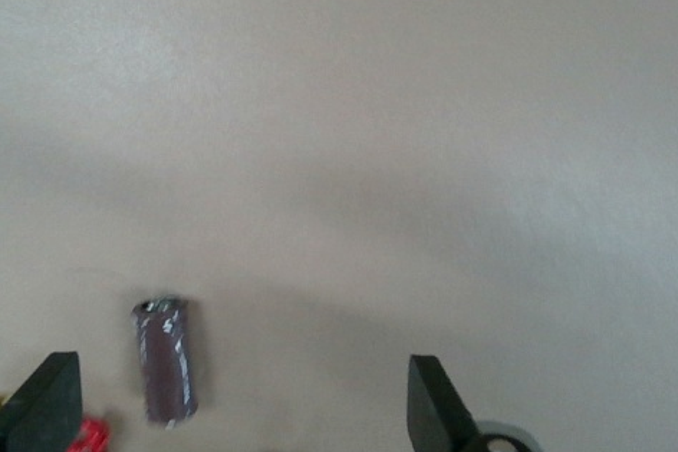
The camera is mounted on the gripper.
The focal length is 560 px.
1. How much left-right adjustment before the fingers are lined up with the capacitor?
left: 5.0 cm
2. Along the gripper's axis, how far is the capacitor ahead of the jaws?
12.7 cm
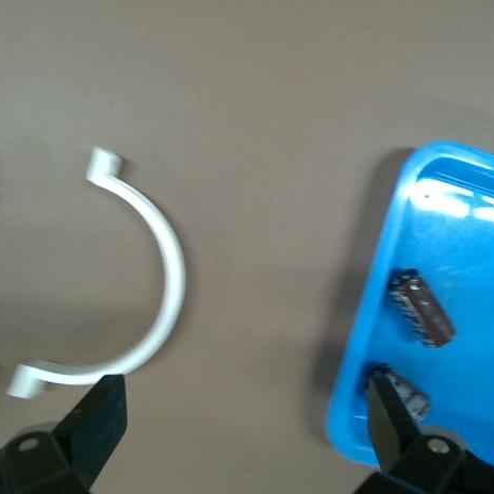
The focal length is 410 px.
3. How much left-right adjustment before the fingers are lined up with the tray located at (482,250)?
right: 19.1 cm
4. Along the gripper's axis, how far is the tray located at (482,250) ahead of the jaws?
19.4 cm
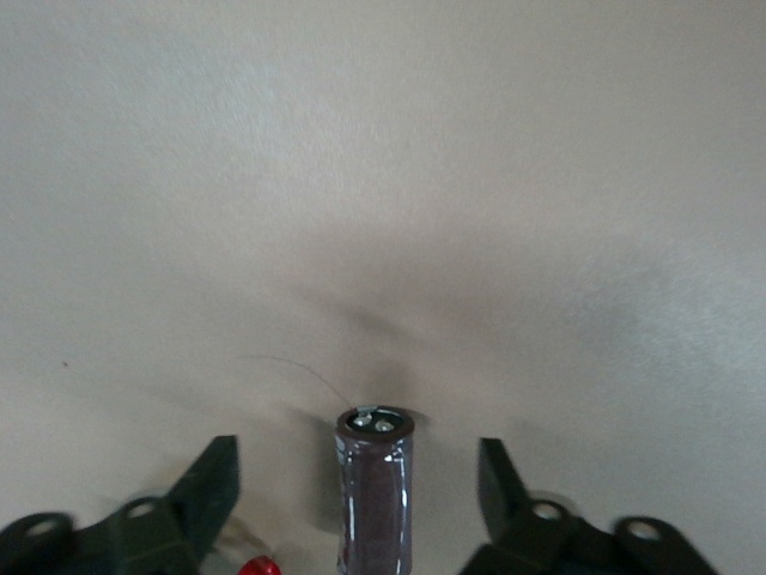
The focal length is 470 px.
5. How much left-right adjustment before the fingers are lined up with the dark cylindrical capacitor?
right: 0.6 cm
